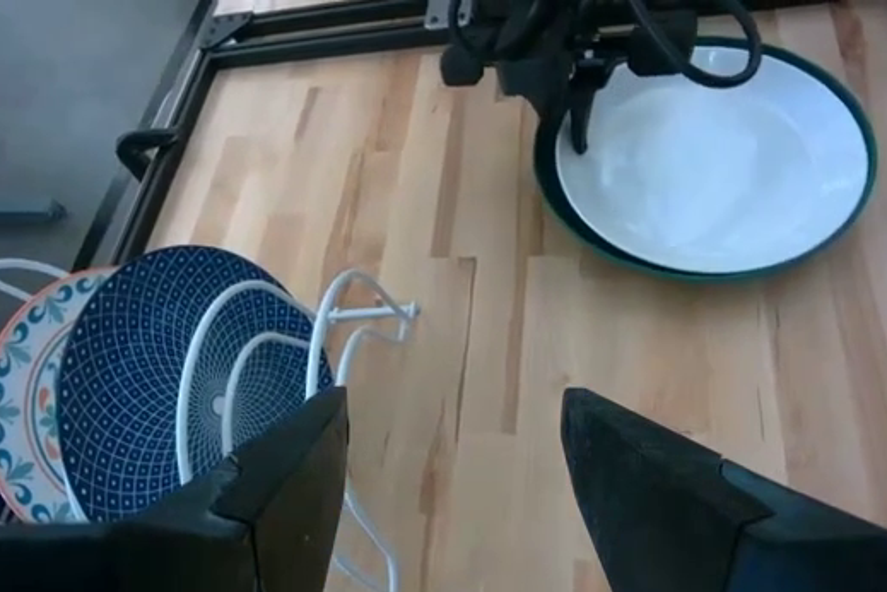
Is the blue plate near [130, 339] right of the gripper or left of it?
Left.
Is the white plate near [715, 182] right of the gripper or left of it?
Right.
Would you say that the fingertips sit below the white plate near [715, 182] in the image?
Yes.
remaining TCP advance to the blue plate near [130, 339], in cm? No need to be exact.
Approx. 20 cm.
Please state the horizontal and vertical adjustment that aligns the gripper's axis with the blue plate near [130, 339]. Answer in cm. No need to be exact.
Left by 17 cm and down by 7 cm.
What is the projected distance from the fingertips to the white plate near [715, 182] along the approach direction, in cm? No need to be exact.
Approx. 36 cm.
